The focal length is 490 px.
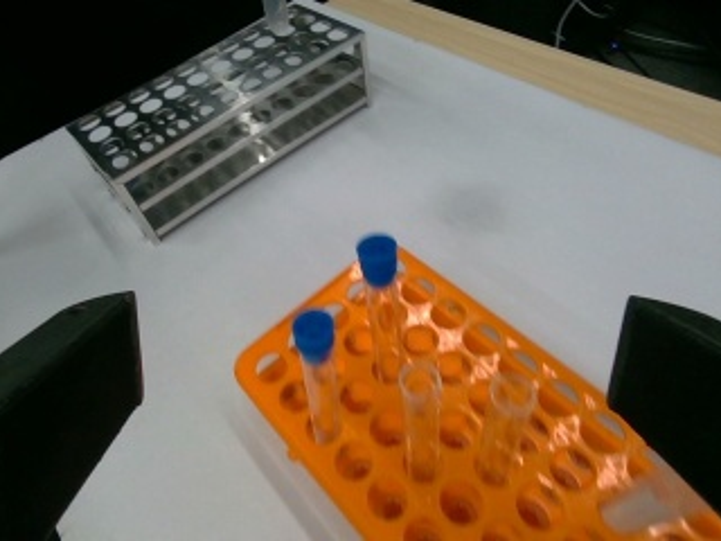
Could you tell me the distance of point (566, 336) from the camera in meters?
0.307

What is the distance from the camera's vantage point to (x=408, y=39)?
0.540 metres

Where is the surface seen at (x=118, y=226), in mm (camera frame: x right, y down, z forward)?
(-212, -38, 411)

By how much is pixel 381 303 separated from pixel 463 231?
0.172 m

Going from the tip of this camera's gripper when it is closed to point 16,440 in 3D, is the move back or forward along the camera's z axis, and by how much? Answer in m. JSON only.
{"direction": "back", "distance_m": 0.056}

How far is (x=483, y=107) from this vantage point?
45.4 cm

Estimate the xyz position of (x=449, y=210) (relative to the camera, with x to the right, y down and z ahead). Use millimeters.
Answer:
(67, -46, 380)

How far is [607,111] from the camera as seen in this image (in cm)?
46.4

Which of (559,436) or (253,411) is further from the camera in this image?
(253,411)

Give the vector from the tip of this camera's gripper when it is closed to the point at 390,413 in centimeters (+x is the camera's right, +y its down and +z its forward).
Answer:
(1.4, 6.1, 12.7)

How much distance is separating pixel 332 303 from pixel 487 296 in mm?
111

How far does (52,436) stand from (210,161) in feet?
1.145

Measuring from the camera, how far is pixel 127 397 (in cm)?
8.3

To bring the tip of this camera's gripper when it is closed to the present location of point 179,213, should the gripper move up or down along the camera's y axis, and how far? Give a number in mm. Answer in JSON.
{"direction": "up", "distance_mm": 56}

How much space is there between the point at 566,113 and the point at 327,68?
8.26 inches

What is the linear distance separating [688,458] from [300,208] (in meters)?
0.345

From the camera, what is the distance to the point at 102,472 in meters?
0.281

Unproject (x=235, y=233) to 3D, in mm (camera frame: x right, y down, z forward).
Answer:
(-102, -30, 391)

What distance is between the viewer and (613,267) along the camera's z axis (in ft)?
1.096

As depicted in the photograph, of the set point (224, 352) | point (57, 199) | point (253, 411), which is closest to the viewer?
point (253, 411)

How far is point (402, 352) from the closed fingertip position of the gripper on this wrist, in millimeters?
142

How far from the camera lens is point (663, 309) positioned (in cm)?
8.3

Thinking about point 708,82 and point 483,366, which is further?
point 708,82

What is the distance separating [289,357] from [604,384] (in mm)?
179

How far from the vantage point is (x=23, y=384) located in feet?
0.192

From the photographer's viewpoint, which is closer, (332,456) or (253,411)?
(332,456)

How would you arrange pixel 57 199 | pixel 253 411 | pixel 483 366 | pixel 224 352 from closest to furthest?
pixel 483 366, pixel 253 411, pixel 224 352, pixel 57 199
